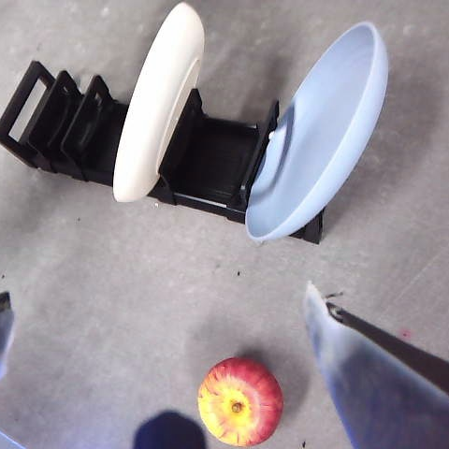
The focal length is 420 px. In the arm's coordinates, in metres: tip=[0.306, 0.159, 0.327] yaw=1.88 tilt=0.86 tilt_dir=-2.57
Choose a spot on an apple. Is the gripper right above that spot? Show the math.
Apple: pixel (239, 400)
Spot straight below the gripper: (248, 381)
Offset right in the picture: about -0.009 m
Offset up in the picture: about -0.014 m
Picture right, in the arm's axes = (cos(yaw), sin(yaw)) = (cos(1.88), sin(1.88)) = (-0.304, 0.953)
Picture up, in the arm's axes = (-sin(yaw), cos(yaw)) = (-0.953, -0.304)
Move = offset right * picture right + offset up * picture up = -0.009 * (-0.304, 0.953) + (-0.014) * (-0.953, -0.304) = (0.016, -0.004) m
Goal = tip + move = (0.306, 0.159) + (0.016, -0.004) = (0.322, 0.155) m
Distance to move = sqrt(0.016^2 + (-0.004)^2) = 0.016 m
Lined up (within 0.02 m)? 0.016 < 0.02, so yes
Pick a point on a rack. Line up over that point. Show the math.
Rack: pixel (208, 164)
Spot straight below the gripper: (248, 381)
Offset right in the picture: about -0.032 m
Offset up in the picture: about 0.244 m
Picture right, in the arm's axes = (cos(yaw), sin(yaw)) = (cos(1.88), sin(1.88)) = (-0.304, 0.953)
Picture up, in the arm's axes = (-sin(yaw), cos(yaw)) = (-0.953, -0.304)
Move = offset right * picture right + offset up * picture up = -0.032 * (-0.304, 0.953) + 0.244 * (-0.953, -0.304) = (-0.223, -0.105) m
Goal = tip + move = (0.306, 0.159) + (-0.223, -0.105) = (0.083, 0.054) m
Distance to move = sqrt((-0.223)^2 + (-0.105)^2) = 0.246 m
Lined up to begin with (within 0.02 m)? 0.246 >= 0.02, so no
